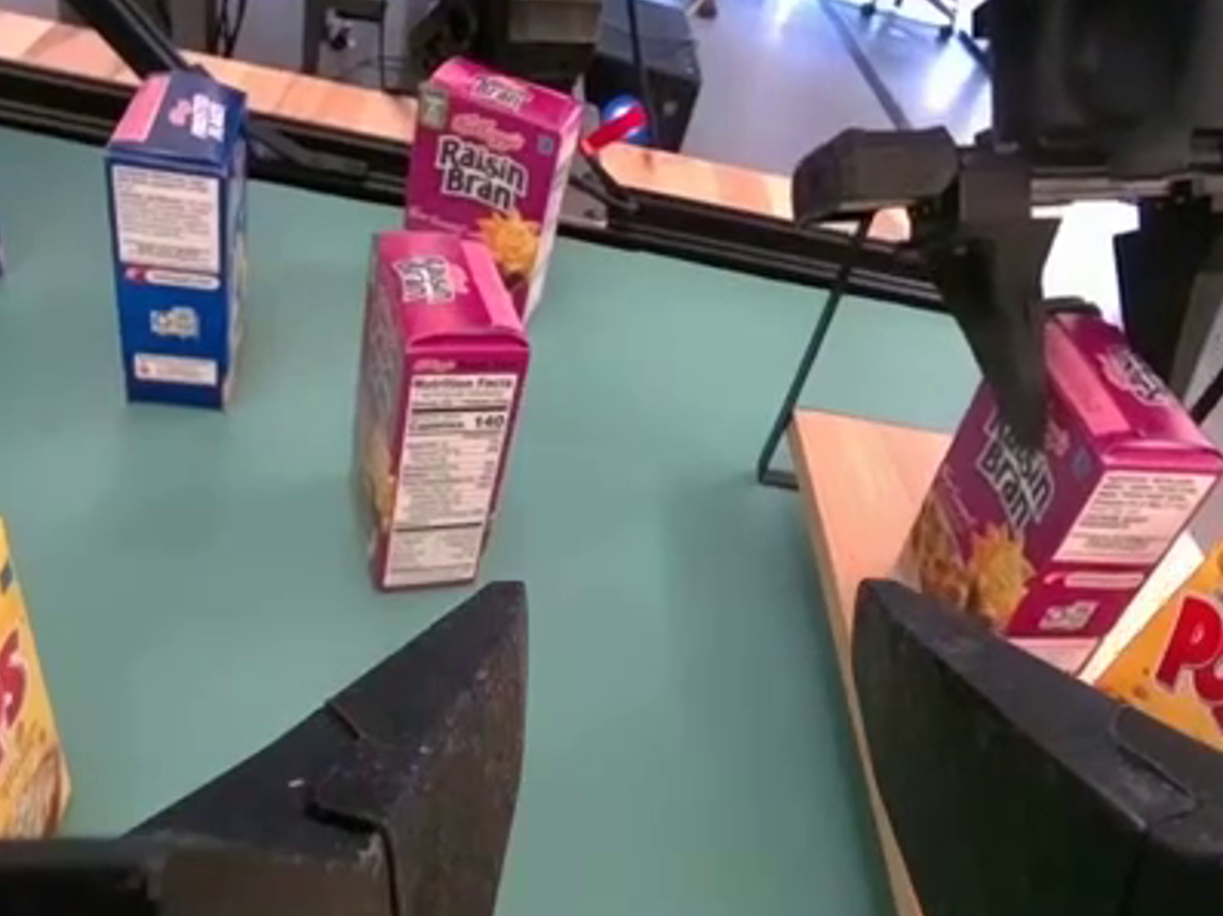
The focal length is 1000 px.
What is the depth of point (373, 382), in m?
0.38
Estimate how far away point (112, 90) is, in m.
0.63
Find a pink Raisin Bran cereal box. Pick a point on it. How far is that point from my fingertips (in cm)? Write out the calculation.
Where the fingertips would meet: at (722, 635), depth ≈ 10.9 cm
Pink Raisin Bran cereal box: at (1046, 527), depth ≈ 30.1 cm
Ahead = object depth - fingertip depth = 30.1 - 10.9 = 19.2 cm
Right of the fingertips ≈ 11.6 cm
Down from the fingertips ≈ 0.0 cm
Distance = sqrt(ahead^2 + right^2 + down^2) = sqrt(19.2^2 + 11.6^2 + 0.0^2) = 22.4 cm
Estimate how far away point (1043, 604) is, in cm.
30.9
